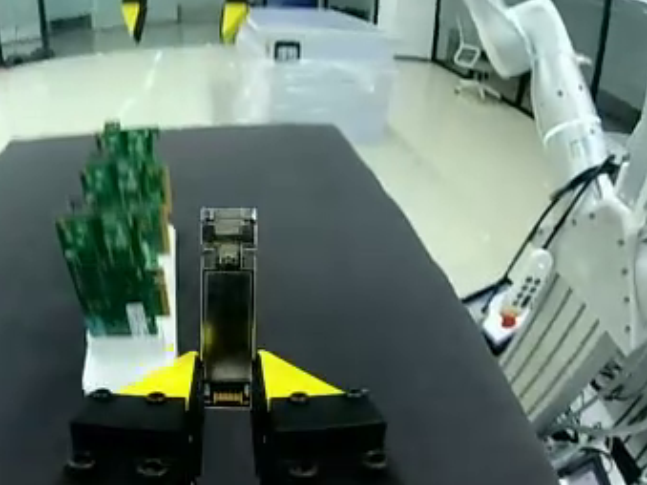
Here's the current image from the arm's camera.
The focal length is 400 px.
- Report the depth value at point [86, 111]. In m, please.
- About 2.833m from the camera.
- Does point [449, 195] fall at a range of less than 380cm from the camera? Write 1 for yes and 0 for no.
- 1
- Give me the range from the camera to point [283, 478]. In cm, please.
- Approximately 6.8cm.
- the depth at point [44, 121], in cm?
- 263.1cm.
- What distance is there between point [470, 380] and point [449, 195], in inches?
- I'd say 88.4in.
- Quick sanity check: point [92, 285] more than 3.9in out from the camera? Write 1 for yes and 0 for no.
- 1
